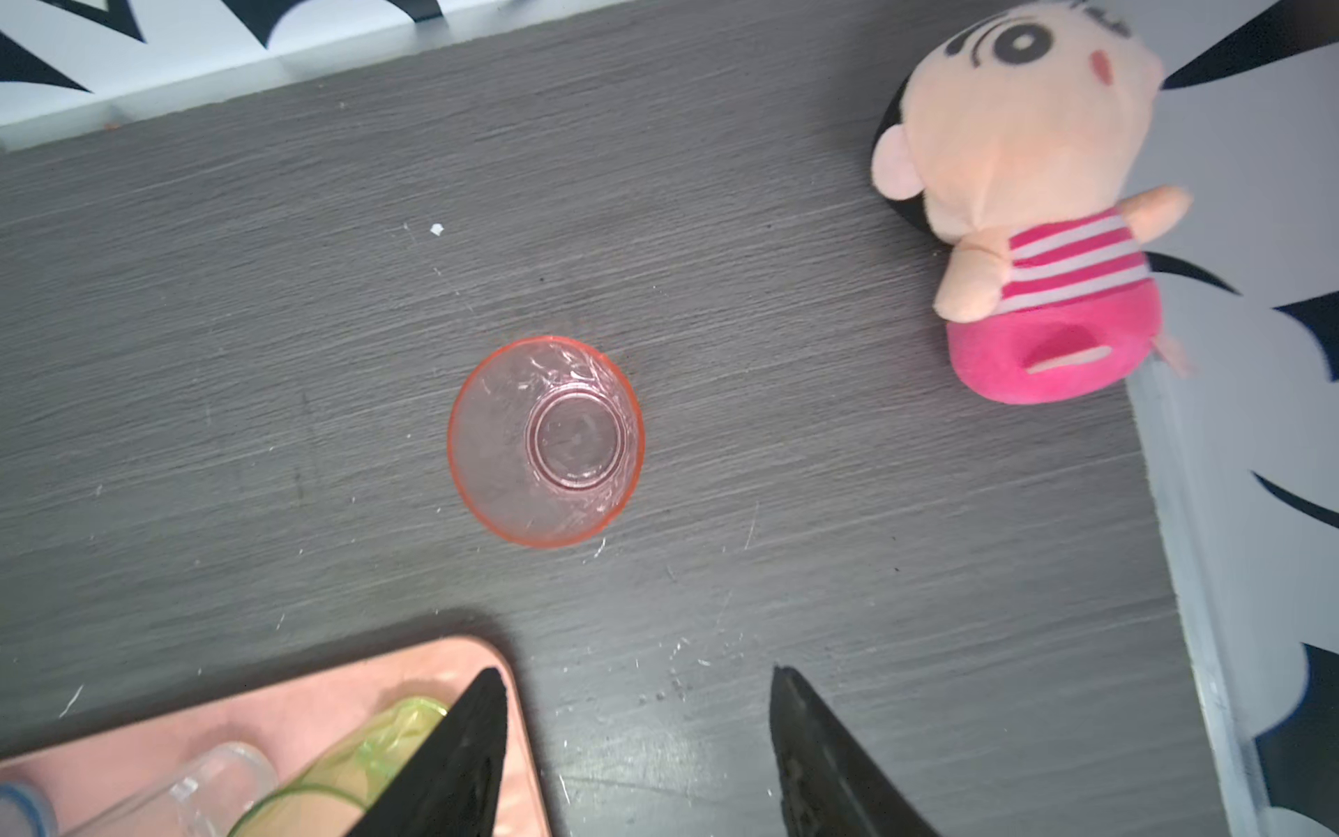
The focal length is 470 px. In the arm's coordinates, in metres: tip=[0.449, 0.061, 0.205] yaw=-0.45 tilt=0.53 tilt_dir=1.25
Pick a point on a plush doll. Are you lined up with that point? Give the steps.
Plush doll: at (1029, 217)
Where the gripper would land: (661, 530)
Gap right in the picture ~ 0.177 m
Gap up in the picture ~ 0.149 m
Picture right, in the arm's axes = (cos(yaw), sin(yaw)) = (cos(-0.45), sin(-0.45)) = (0.900, -0.435)
Picture up, in the arm's axes = (-sin(yaw), cos(yaw)) = (0.435, 0.900)
Move = gap right * picture right + gap up * picture up = 0.177 * (0.900, -0.435) + 0.149 * (0.435, 0.900) = (0.224, 0.057) m
Target = tip + move = (0.449, 0.061) + (0.224, 0.057) = (0.673, 0.118) m
Length of the move = sqrt(0.224**2 + 0.057**2) = 0.231 m
Lined up (within 0.02 m)? 0.231 >= 0.02, so no
